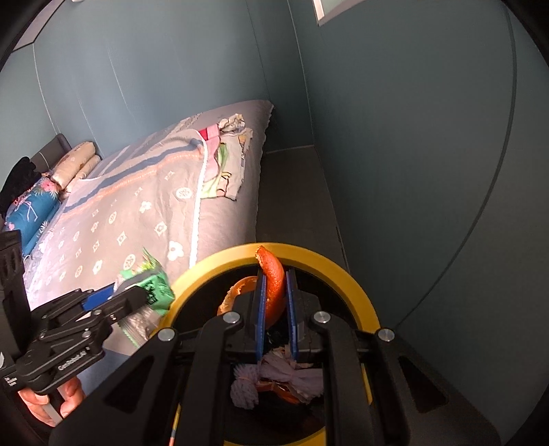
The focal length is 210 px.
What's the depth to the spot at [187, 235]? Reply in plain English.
The spot at [187, 235] lies at roughly 0.426 metres from the camera.
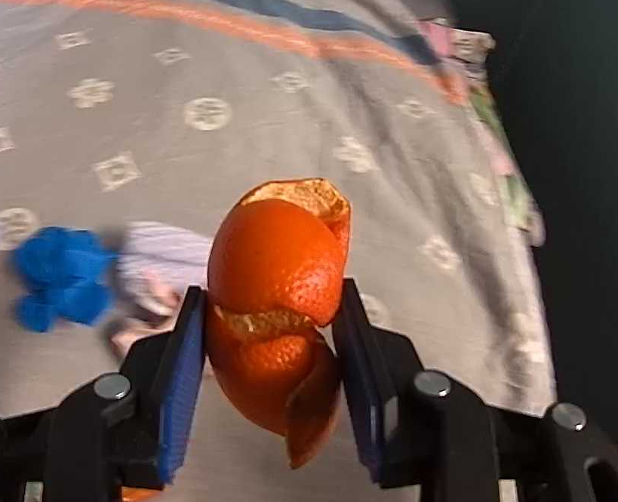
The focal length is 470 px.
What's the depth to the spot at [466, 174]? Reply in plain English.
The spot at [466, 174] lies at roughly 0.493 metres from the camera.
